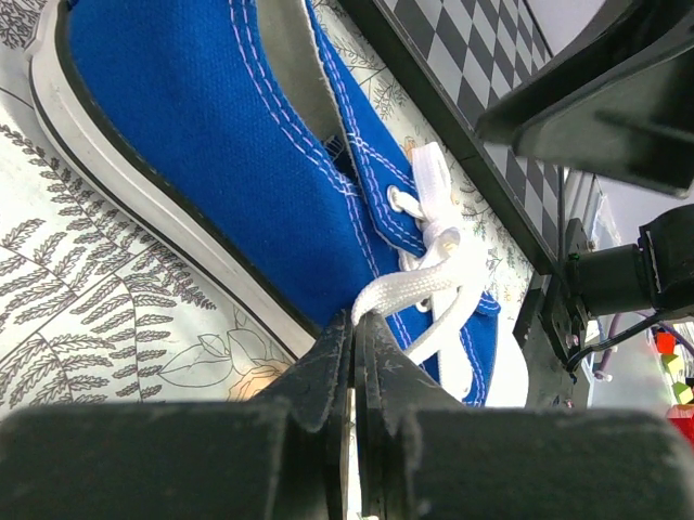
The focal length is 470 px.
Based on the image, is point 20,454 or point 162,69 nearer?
point 20,454

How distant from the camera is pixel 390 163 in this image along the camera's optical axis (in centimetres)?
16.1

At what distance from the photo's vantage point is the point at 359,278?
146 mm

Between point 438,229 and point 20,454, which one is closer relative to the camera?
point 20,454

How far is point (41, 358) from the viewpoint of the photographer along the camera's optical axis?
0.120 m

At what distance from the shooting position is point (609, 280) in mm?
410

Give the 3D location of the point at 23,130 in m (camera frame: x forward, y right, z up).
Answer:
(0.129, -0.088, 0.035)

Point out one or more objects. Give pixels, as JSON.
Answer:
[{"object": "white lace", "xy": [414, 284]}]

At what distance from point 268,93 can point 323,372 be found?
0.072 meters

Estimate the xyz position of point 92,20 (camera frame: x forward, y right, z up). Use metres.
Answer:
(0.115, -0.062, 0.058)

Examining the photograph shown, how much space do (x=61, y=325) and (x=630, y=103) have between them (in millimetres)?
212

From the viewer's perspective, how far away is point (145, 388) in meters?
0.137

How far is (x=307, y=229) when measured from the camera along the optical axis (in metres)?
0.136

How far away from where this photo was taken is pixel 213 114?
0.118 meters

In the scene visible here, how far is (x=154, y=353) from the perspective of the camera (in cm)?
14.1

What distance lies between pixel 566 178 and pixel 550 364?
0.275 m

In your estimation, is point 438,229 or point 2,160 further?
point 438,229

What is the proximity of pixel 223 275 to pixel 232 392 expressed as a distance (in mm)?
40
